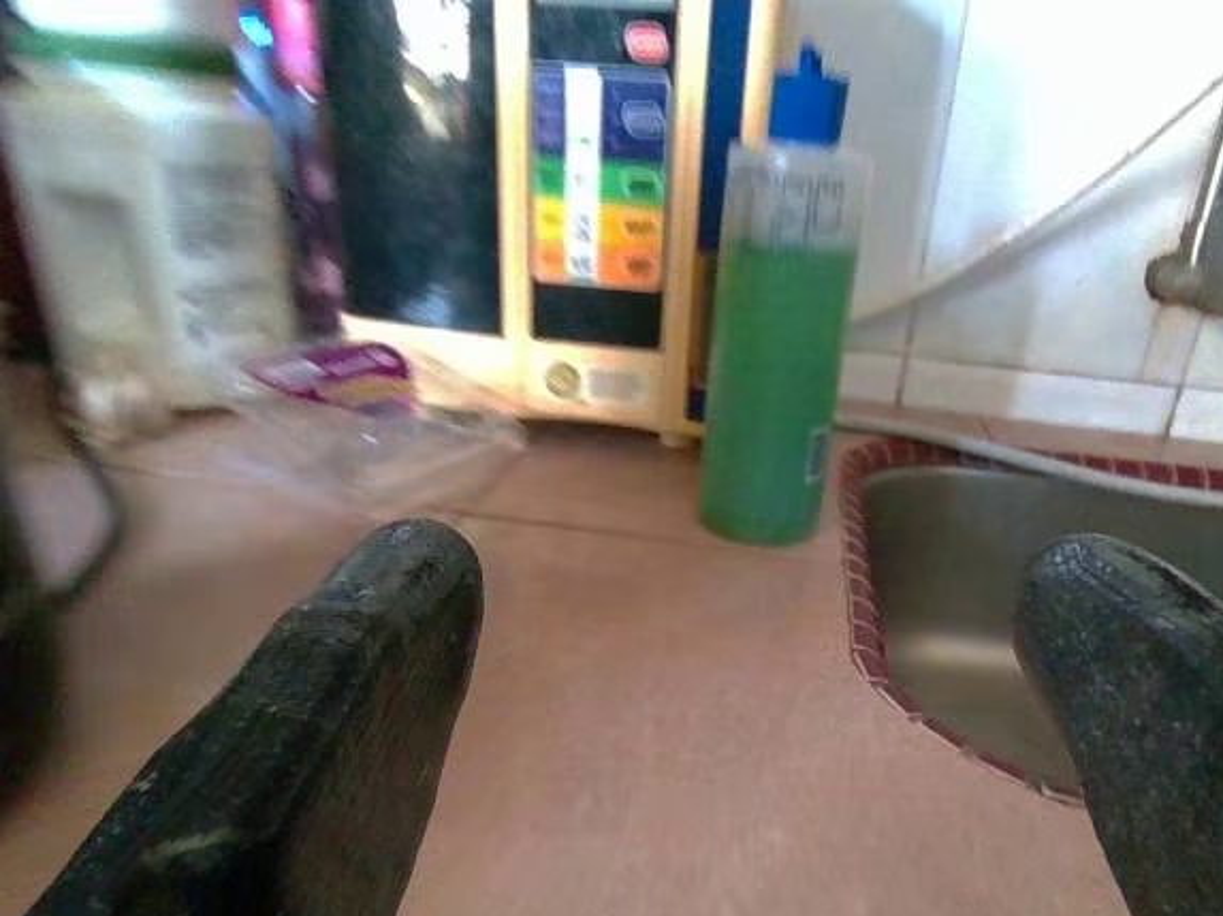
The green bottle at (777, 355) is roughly 5cm across.
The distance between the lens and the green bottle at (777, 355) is 35cm.
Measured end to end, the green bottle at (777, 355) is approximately 20cm.
